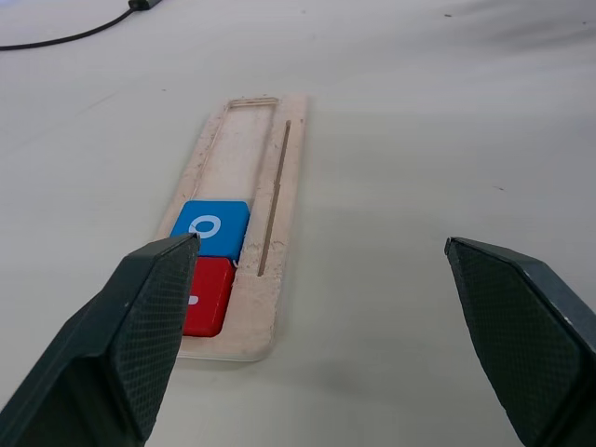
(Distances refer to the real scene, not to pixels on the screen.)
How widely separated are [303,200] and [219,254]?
0.188 ft

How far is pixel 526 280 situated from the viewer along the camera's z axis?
69mm

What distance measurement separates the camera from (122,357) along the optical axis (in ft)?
0.196

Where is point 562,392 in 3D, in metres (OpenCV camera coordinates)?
(0.044, 0.028, 0.060)

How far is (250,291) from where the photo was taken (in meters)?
0.154

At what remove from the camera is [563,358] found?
6.0 cm

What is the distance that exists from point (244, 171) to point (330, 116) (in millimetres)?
76

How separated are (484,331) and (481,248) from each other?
1.9cm

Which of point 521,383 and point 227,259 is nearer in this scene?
point 521,383

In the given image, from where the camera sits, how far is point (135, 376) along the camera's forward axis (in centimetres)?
6.4

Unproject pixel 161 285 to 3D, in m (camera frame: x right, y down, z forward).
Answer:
(-0.028, 0.012, 0.074)

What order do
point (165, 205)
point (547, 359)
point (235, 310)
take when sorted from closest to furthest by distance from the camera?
point (547, 359) < point (235, 310) < point (165, 205)

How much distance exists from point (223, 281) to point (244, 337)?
26mm

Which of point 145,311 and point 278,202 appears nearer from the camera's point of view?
point 145,311

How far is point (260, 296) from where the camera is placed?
0.152 m

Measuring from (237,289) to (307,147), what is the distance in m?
0.110

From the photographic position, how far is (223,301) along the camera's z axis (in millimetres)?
149

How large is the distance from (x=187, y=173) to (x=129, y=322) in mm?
166

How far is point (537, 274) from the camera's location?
0.071 m

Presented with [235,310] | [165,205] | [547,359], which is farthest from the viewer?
[165,205]

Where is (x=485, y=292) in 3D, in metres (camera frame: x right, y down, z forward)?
(0.043, 0.015, 0.084)

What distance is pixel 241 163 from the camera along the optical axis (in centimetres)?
21.9

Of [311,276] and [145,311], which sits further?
[311,276]
